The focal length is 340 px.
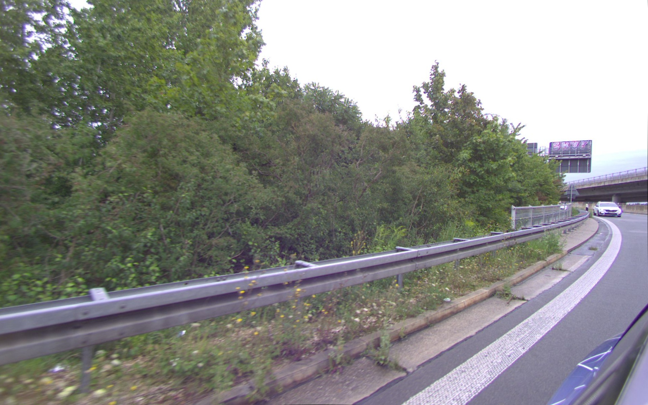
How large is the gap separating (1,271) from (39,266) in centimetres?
67

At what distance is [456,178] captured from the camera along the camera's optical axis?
41.5ft

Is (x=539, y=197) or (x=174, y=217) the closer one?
(x=174, y=217)

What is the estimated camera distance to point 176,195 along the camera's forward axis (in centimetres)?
531

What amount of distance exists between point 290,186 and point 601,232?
16.8 m

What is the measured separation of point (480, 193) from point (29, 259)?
44.9 ft

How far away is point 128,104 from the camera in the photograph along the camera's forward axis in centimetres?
556

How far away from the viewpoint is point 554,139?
47.3 meters

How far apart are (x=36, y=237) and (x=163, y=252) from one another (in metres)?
1.62

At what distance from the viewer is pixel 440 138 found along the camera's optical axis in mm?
14793

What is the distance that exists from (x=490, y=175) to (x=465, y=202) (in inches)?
58.0

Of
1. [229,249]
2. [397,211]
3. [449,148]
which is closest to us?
[229,249]

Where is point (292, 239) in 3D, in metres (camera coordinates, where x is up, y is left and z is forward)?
(-0.78, 0.55, 6.69)

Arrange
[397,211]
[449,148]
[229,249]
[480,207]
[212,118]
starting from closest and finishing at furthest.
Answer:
[229,249], [212,118], [397,211], [480,207], [449,148]

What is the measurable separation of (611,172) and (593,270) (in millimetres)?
68397

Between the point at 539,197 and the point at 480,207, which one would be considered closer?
the point at 480,207

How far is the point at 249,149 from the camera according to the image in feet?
27.3

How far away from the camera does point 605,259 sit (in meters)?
8.77

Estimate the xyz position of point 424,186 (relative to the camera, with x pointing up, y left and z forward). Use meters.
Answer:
(0.33, -3.01, 9.64)

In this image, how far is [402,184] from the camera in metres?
9.11

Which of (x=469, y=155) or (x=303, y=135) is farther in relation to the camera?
(x=469, y=155)

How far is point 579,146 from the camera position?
4476 cm

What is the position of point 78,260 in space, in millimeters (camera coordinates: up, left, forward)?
(-754, 3045, 4232)
